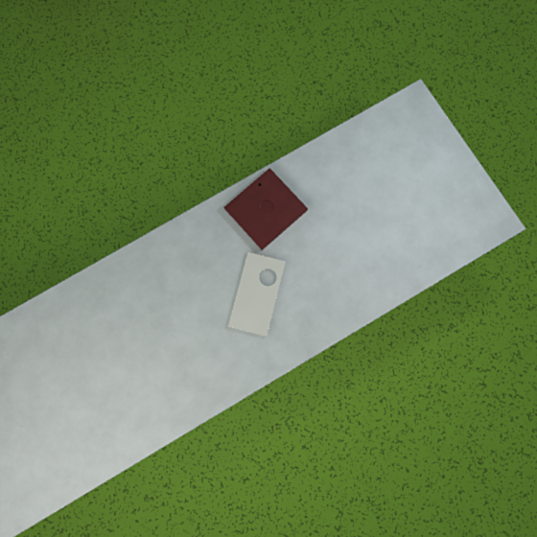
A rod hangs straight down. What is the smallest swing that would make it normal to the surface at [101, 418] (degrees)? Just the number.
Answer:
0
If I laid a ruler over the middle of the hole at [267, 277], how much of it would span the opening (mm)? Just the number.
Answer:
50
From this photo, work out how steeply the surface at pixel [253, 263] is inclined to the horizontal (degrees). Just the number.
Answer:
0
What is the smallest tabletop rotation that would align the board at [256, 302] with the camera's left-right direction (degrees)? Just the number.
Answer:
76
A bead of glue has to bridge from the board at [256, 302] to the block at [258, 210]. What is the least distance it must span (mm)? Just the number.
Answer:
15
